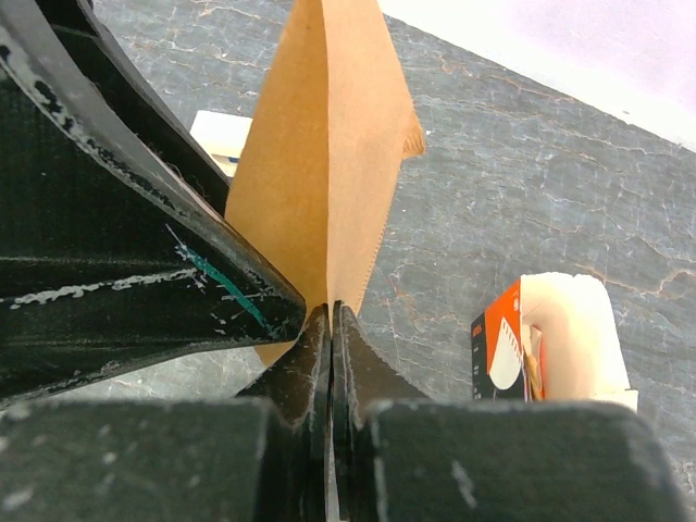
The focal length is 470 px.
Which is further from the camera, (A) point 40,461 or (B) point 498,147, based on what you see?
(B) point 498,147

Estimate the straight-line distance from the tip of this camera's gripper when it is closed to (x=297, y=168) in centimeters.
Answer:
5.4

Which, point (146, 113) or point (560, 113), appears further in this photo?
point (560, 113)

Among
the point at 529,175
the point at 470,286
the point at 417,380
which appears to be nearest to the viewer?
the point at 417,380

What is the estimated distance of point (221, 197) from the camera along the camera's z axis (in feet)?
0.423

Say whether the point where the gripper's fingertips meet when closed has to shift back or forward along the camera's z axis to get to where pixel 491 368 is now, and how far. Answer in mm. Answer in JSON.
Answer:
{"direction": "forward", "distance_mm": 216}

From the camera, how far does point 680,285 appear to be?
444 millimetres

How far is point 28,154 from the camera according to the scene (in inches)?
2.96

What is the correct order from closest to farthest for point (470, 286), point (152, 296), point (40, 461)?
point (40, 461)
point (152, 296)
point (470, 286)

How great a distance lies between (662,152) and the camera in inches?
19.47

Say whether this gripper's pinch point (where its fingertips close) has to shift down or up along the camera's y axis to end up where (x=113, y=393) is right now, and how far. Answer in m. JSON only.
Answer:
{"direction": "down", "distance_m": 0.100}

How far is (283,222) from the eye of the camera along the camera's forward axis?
0.121 metres

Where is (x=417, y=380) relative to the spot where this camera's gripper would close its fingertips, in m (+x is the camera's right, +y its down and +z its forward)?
(0.065, 0.087, 0.265)

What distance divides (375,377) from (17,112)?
0.074 meters

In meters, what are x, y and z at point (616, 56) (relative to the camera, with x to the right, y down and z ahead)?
(0.274, -0.210, 0.483)

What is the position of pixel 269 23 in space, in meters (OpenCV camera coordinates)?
(-0.094, -0.285, 0.560)

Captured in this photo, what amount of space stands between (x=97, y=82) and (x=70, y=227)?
0.037 metres

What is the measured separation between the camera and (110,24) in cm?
56.1

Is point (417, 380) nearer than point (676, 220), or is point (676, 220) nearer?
point (417, 380)

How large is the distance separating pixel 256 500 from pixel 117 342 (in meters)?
0.083

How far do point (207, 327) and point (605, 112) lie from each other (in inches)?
21.14

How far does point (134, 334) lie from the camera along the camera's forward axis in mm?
106

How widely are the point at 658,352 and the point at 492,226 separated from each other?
0.602 ft

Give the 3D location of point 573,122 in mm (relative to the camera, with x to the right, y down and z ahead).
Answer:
(242, -149, 508)

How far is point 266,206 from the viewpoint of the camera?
0.119m

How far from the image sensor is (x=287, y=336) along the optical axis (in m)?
0.125
